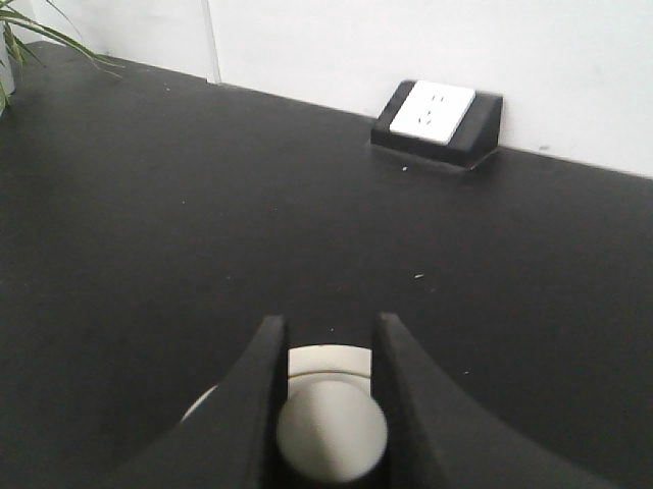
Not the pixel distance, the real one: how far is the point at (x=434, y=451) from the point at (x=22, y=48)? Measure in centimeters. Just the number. 130.6
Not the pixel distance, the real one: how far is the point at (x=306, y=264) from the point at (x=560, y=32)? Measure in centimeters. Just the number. 38.8
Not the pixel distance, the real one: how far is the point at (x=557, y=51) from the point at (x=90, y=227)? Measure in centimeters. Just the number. 56.1
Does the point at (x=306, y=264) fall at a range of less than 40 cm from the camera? no
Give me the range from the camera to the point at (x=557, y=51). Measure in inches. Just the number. 22.8
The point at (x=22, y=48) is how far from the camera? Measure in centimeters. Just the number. 110.5
